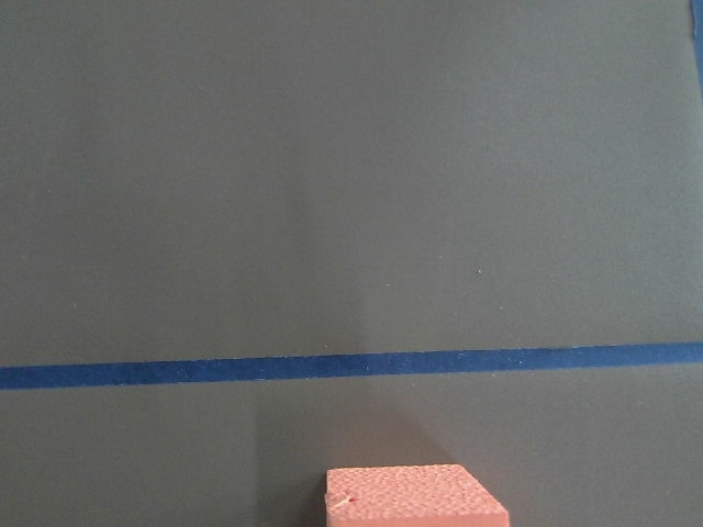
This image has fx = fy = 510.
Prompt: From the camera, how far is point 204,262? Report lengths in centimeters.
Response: 23.5 centimeters.

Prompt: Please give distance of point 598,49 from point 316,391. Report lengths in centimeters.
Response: 22.0 centimeters.

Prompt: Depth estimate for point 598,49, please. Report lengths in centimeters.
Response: 25.9 centimeters.

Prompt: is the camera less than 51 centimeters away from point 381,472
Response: Yes.

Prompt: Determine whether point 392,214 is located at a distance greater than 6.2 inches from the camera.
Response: Yes.

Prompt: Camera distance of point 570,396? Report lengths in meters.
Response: 0.237 meters.

